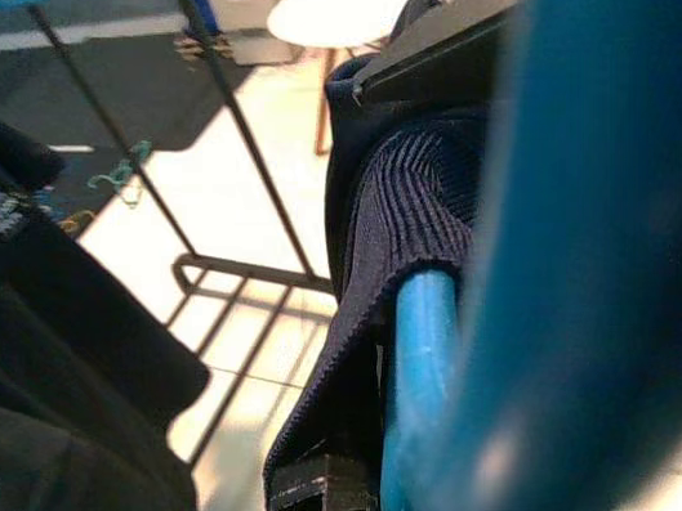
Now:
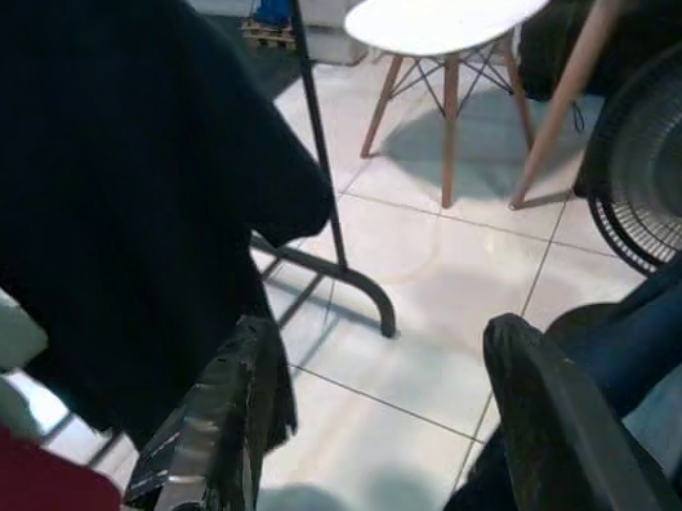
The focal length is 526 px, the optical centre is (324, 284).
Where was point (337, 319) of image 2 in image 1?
[316, 326]
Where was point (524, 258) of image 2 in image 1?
hidden
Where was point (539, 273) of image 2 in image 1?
hidden
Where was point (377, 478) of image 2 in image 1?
hidden
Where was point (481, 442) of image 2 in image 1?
hidden
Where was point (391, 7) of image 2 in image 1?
[312, 0]
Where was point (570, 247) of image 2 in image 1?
hidden
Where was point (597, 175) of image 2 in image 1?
hidden
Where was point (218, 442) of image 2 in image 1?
on the gripper
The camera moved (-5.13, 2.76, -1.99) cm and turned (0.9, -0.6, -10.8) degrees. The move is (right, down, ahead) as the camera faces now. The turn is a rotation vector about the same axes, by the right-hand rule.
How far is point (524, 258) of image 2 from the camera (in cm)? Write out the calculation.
Match in image 1: hidden, so can't triangulate
Depth by eye ~ 113.9 cm
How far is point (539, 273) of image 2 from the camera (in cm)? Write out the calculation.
Match in image 1: hidden, so can't triangulate
Depth by eye ~ 109.7 cm
